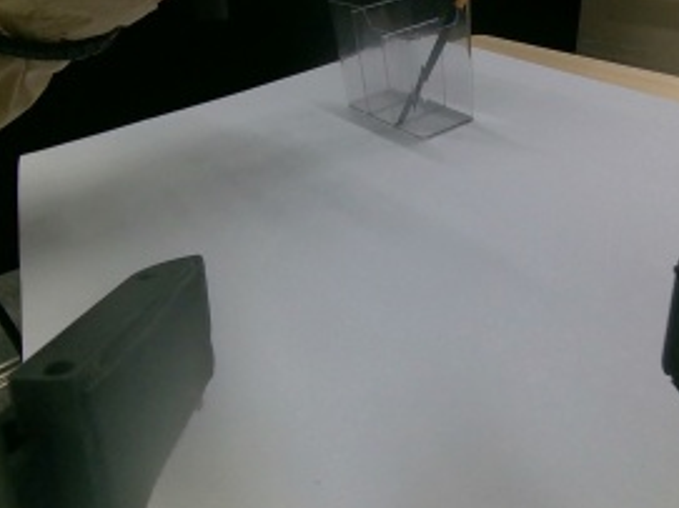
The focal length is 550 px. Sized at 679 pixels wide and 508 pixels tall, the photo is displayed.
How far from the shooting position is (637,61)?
148.1 cm

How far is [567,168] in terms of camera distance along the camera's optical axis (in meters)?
0.37

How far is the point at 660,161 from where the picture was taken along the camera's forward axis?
0.36 m

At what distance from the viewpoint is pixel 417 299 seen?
0.29 metres

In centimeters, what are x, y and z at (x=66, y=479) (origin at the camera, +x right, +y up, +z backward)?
(-3.2, -2.6, -6.7)

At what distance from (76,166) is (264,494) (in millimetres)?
435

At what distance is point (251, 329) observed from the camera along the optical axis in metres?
0.30

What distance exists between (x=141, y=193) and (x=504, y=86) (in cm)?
34.4

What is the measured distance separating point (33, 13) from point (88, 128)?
40.18 inches

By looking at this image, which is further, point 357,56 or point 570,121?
point 357,56

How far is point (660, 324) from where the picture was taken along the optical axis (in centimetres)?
24.3

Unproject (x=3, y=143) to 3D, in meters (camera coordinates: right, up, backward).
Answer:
(-0.765, 0.254, -1.315)

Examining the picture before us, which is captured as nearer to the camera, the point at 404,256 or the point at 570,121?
the point at 404,256

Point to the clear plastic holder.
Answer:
(407, 66)

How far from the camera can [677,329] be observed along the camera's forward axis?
0.08m

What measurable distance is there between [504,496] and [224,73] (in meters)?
1.18

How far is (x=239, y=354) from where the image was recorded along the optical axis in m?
0.29

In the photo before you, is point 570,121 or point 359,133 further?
point 359,133
